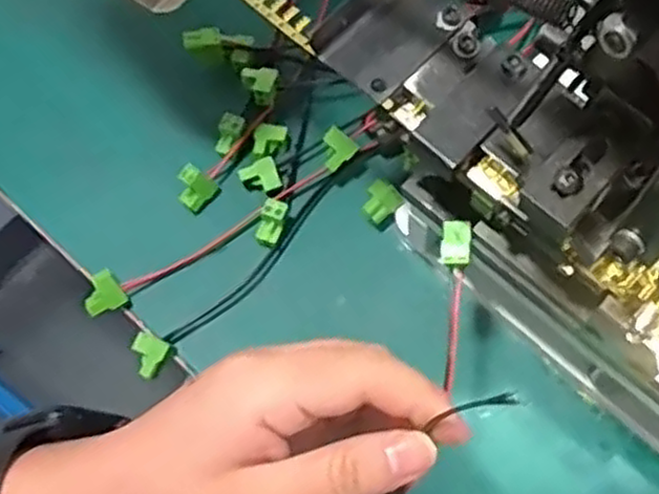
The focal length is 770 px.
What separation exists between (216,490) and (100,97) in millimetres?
374

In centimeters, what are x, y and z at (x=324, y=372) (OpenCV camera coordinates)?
(-0.1, 4.3, 26.3)

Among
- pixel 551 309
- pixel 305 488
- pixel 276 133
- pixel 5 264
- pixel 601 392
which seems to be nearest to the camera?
pixel 305 488

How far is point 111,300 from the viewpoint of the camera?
0.368 metres

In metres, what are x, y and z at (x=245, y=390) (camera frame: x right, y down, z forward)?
(-0.028, 0.049, 0.265)

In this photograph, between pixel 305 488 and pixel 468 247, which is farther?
pixel 468 247

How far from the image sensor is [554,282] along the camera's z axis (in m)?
0.284

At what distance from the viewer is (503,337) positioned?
14.15 inches

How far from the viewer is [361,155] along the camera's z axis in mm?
386

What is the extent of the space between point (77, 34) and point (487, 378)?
13.72 inches

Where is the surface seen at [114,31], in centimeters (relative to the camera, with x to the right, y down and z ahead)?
(-13.8, -14.0, 53.0)

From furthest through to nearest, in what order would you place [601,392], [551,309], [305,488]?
[601,392] → [551,309] → [305,488]

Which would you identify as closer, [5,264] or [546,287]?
[546,287]

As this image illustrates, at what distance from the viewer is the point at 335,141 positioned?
1.213 feet

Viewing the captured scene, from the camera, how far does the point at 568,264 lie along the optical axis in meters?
0.258

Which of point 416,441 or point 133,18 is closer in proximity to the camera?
point 416,441

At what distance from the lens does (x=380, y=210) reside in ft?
1.213

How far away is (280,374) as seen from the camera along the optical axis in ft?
0.869

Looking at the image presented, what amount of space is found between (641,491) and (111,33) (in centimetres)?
42.4

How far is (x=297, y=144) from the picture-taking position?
395mm

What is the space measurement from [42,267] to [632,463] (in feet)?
3.442

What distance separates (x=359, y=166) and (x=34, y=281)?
0.947 meters

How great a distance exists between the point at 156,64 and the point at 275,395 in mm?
359
